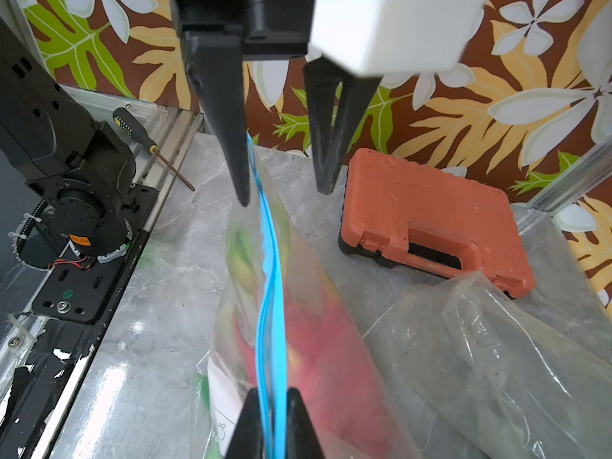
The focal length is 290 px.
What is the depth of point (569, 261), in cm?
51.8
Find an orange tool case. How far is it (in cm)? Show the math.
Location: (424, 219)
Opposite edges: (345, 198), (524, 250)
Span in pixels = sqrt((524 - 345)^2 + (250 - 198)^2) = 186 px
Physical span: about 26.9 cm
Distance = focal length * physical span / span in pixels = 290 * 26.9 / 186 = 41.9 cm
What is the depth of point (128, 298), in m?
0.36
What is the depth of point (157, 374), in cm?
31.6
